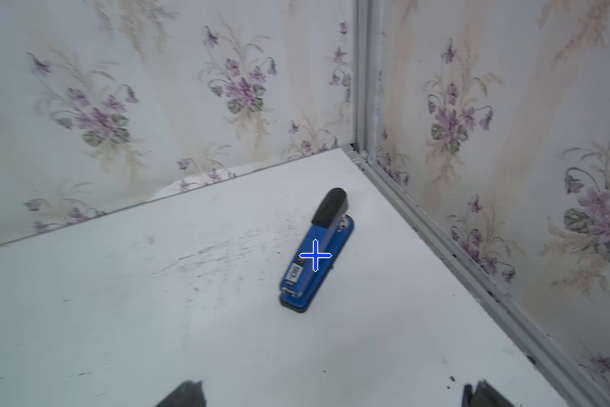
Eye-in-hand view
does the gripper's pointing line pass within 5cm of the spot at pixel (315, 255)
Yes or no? No.
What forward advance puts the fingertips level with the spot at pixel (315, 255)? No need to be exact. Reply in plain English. About 22cm along the axis.
